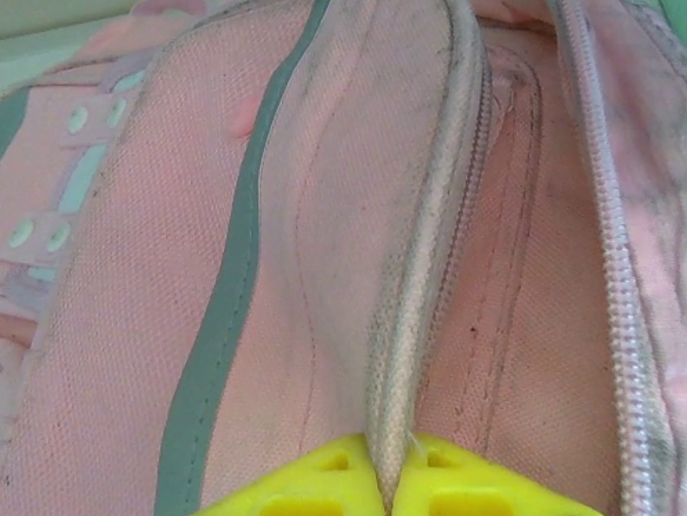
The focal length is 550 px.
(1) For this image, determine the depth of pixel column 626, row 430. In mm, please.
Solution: Approx. 77 millimeters
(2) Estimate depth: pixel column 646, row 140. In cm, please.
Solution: Approx. 9.8 centimeters
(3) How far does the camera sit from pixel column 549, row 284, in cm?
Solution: Approx. 11.4 centimeters
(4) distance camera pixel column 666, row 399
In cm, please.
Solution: Approx. 8.0 centimeters
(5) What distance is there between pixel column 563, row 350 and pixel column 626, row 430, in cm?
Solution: Approx. 3.2 centimeters
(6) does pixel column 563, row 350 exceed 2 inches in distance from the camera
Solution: Yep
